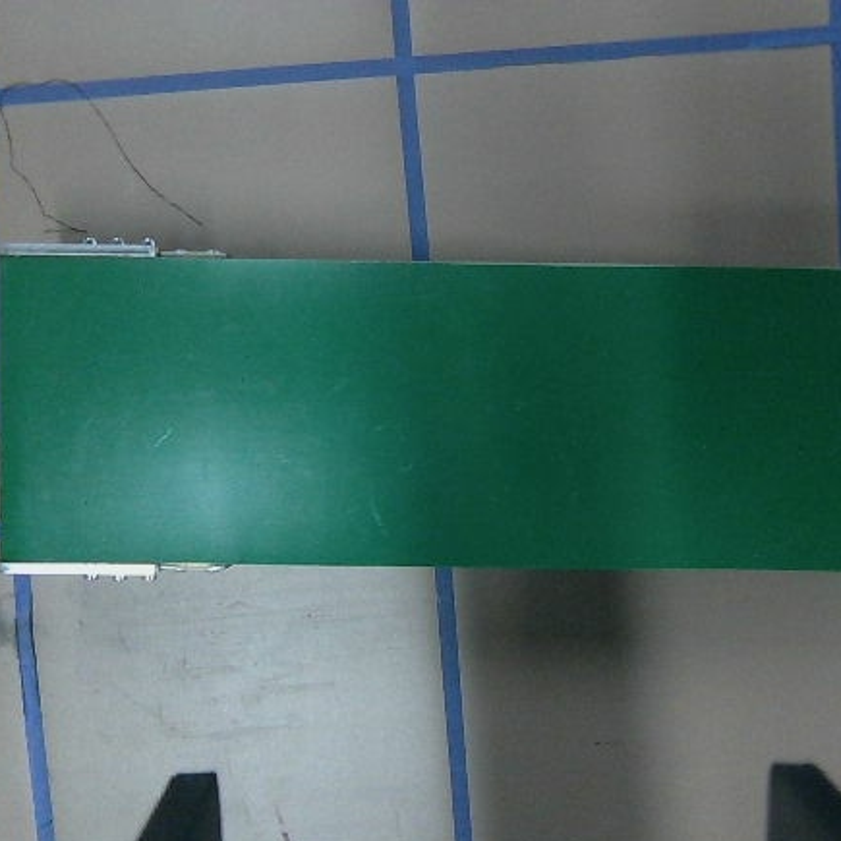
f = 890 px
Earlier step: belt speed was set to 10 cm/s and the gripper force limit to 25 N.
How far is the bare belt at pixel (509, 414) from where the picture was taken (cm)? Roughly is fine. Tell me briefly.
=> The bare belt at pixel (509, 414) appears at a camera distance of 44 centimetres.
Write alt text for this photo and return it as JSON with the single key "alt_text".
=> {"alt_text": "Overhead view of an empty green conveyor belt above a grey-beige floor marked with blue tape lines."}
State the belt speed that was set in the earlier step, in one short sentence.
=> The belt speed was set to 10 cm/s.
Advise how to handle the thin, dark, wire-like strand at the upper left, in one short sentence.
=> Pinch it gently and lift it slowly, checking that it isn't attached to or caught on anything.
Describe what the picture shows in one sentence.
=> A bare green belt with metal fittings along its edges at one end runs across the view, above a floor marked with blue tape and with a thin dark wire or string at the upper left, while two dark gripper tips show at the bottom.
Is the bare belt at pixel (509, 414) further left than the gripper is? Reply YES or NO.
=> NO
